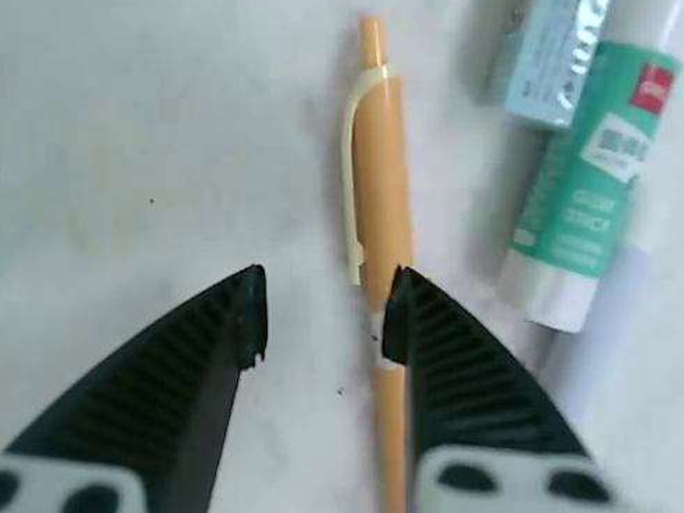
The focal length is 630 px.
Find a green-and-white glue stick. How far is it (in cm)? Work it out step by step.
Position in the image: (572, 219)
Opposite edges: (574, 121), (648, 149)
Span in pixels = √((648 − 574)² + (149 − 121)²) = 79 px
Physical span ≈ 1.6 cm
Depth = focal length × physical span ÷ span in pixels = 630 × 1.6 ÷ 79 = 12.8 cm
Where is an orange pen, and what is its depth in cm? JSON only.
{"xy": [376, 173], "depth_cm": 14.1}
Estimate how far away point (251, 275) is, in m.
0.13
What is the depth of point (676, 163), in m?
0.15
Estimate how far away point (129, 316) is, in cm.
14.7
